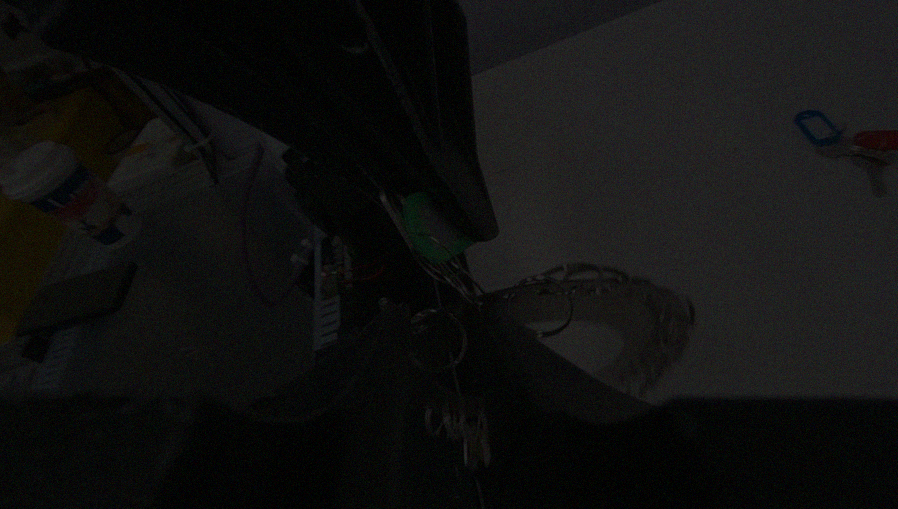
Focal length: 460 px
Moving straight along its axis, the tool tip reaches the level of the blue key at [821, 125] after 26.9 cm.
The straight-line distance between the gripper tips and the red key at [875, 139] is 44.0 cm.
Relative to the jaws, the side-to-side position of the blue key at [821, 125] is 33.5 cm right.
